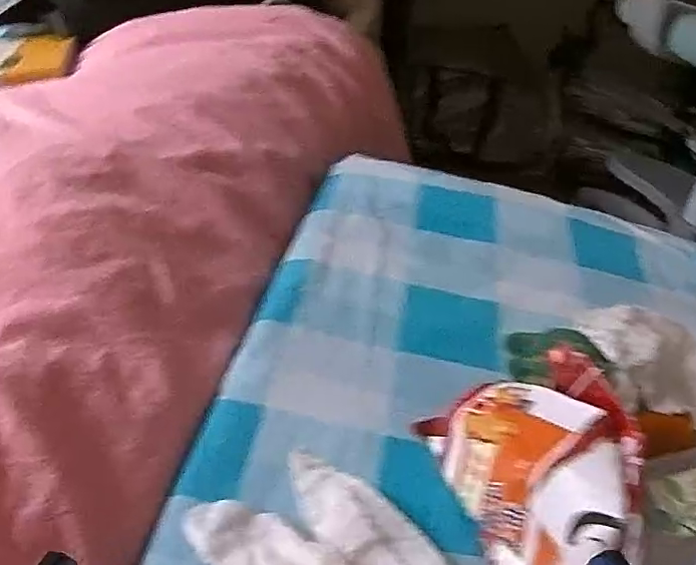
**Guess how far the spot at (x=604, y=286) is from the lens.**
15.3 inches

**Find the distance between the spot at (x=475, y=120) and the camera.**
51.5 inches

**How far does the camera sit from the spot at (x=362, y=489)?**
10.0 inches

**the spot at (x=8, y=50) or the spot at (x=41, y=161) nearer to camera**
The spot at (x=41, y=161)

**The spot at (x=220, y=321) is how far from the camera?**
12.5 inches

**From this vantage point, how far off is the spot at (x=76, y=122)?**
15.1 inches

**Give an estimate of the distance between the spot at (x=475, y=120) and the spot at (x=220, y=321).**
43.9 inches

